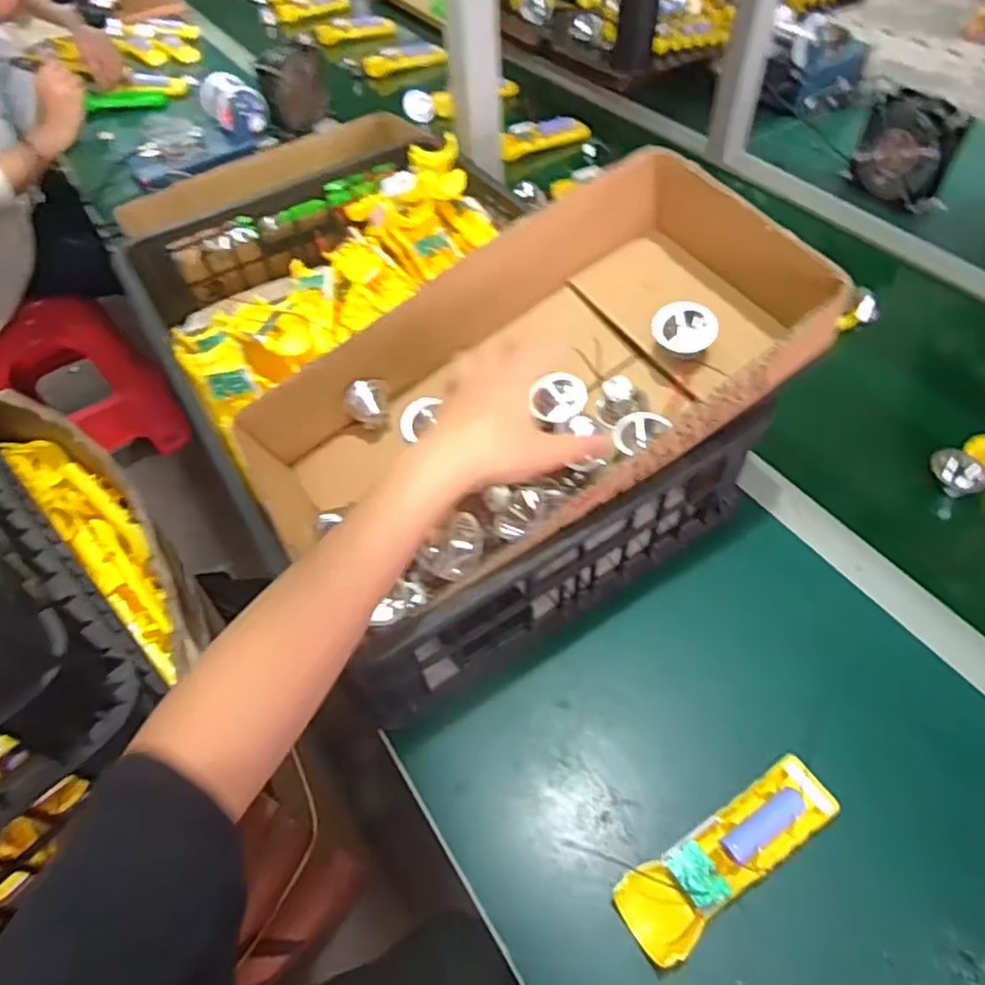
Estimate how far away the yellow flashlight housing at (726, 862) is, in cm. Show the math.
Edge pixels: (634, 940), (811, 771)
Real size: about 16.4 cm
Size in the image = sqrt((811 - 634)^2 + (940 - 771)^2) = 245 px
Focal length: about 650 px
Distance from the camera = focal length * real size / size in the image = 650 * 16.4 / 245 = 43.5 cm
